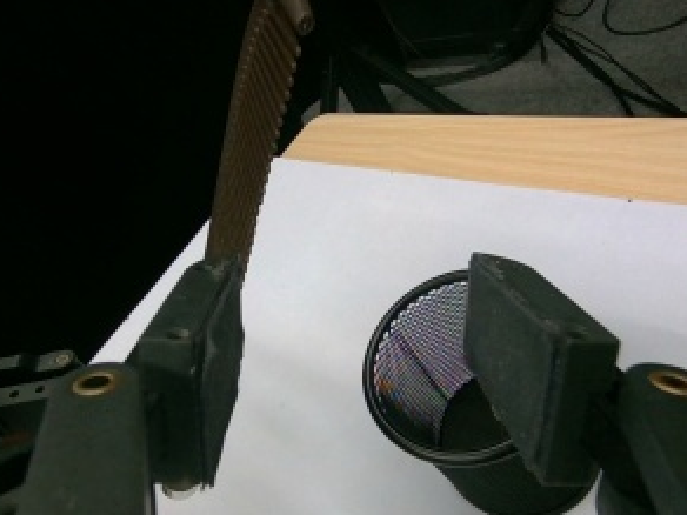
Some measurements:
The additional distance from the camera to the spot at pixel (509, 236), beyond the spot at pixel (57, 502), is 324 mm.
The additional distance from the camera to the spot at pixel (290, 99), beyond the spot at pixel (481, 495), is 1393 mm.
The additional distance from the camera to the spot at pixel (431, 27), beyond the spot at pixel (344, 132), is 1014 mm.
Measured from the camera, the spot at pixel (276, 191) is 550 mm away.
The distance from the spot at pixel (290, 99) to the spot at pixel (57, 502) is 1684 mm.
